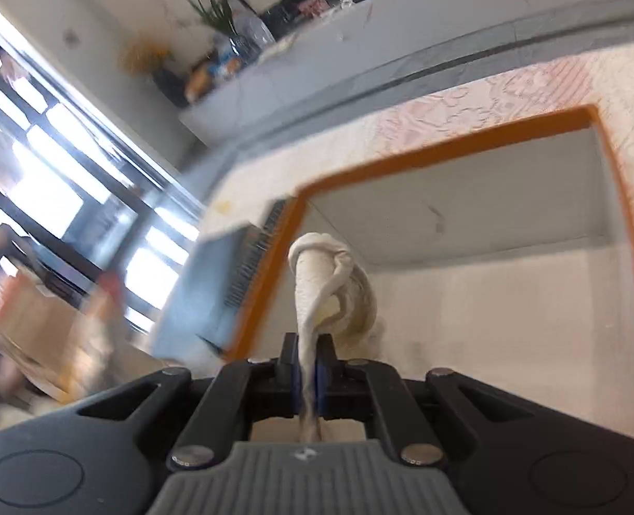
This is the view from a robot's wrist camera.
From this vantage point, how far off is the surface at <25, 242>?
1.5 metres

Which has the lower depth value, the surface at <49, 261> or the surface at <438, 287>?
the surface at <438, 287>

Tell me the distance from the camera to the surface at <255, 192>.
0.6 metres

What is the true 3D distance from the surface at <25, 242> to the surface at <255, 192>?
1.6 metres

